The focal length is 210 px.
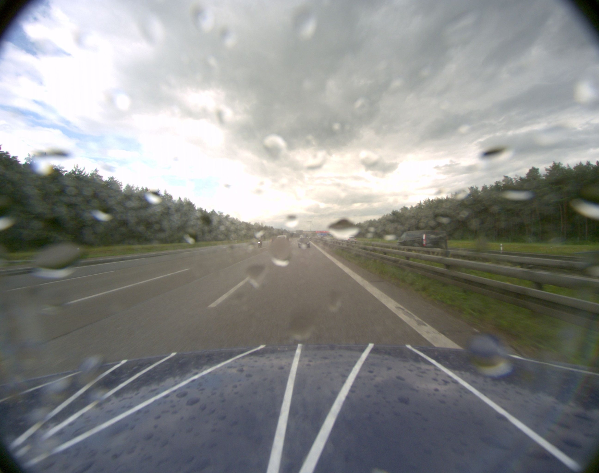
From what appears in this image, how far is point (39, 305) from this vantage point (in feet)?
18.2

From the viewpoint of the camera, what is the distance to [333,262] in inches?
472

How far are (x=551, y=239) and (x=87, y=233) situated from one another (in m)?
85.3

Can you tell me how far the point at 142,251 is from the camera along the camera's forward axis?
27.8m

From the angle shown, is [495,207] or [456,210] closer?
[495,207]

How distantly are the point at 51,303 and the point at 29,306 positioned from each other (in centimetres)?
36

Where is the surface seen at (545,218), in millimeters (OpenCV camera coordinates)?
(53738, -4487, 46106)

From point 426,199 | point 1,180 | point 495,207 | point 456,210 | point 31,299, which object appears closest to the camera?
point 31,299

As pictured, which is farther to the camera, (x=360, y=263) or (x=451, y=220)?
(x=451, y=220)

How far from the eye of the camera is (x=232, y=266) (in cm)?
1219

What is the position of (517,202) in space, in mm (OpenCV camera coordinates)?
(46704, -7839, 45340)

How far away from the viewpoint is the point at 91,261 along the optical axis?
1707 cm

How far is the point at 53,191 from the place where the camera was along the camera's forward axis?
28242 mm

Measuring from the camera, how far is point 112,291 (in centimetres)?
683

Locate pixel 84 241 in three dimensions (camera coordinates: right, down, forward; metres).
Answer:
(-36.15, 0.35, 35.19)

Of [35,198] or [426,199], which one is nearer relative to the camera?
[35,198]

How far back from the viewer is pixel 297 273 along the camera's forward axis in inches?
362

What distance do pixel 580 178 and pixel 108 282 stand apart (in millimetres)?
63553

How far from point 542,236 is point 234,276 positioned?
60.7 m

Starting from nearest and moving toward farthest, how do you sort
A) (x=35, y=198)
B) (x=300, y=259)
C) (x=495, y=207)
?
(x=300, y=259)
(x=35, y=198)
(x=495, y=207)

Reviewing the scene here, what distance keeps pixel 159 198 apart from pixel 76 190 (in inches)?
1155

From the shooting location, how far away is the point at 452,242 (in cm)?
1237

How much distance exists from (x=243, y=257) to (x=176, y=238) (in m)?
46.6
